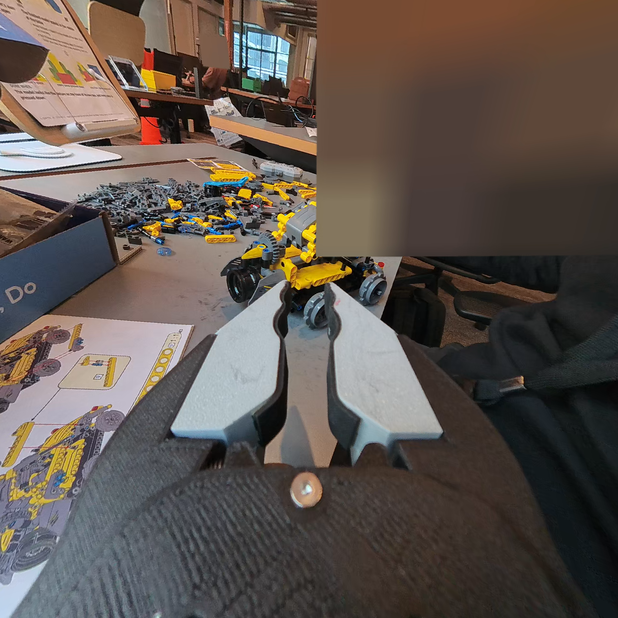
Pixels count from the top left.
Operator: Tell me how far it is between point <503, 292> and point <211, 412>. Answer in m.
Robot: 2.313 metres
Operator: At what distance from the camera does point <423, 396> appear? Answer in m.
Robot: 0.072 metres
Operator: So how far away from us is point <191, 325> in this picture? Answer in m.
Robot: 0.223 metres
Operator: Estimate how far point <275, 394> lies from point <191, 325> in the physical scene. Answer in m.
Robot: 0.177 metres
Operator: Which is the far one, point <275, 394> or point <503, 292>?
Robot: point <503, 292>
Operator: Give me the direct distance from point <423, 396> to point <270, 375>. Answer in m.
Robot: 0.044 metres
